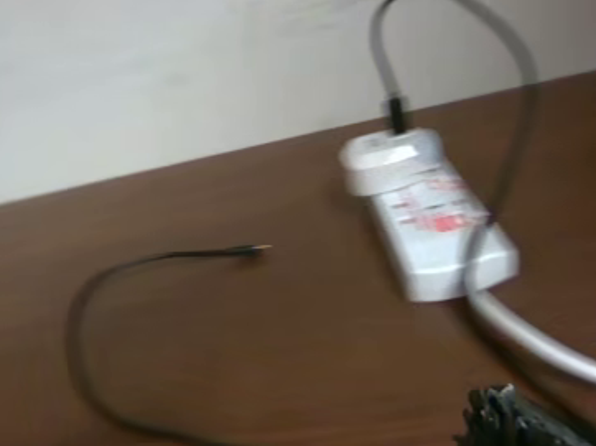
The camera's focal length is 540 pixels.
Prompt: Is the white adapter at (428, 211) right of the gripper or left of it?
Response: right

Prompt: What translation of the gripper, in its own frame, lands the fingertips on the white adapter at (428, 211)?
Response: right by 14.5 centimetres, then down by 8.5 centimetres, then forward by 27.1 centimetres

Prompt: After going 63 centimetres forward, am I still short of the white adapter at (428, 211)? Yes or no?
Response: no

